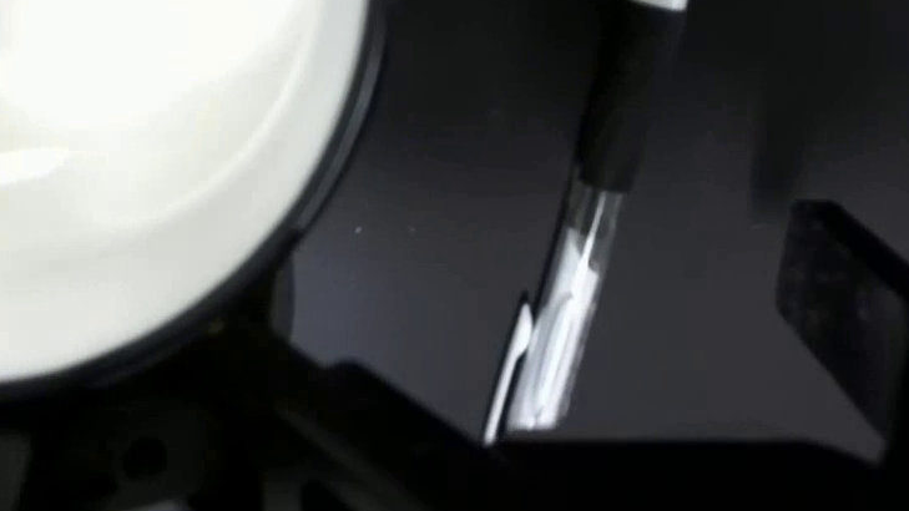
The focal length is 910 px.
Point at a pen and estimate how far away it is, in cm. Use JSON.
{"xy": [611, 133], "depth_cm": 17.4}
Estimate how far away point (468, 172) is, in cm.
18.2
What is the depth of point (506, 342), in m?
0.193
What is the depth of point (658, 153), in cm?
18.1
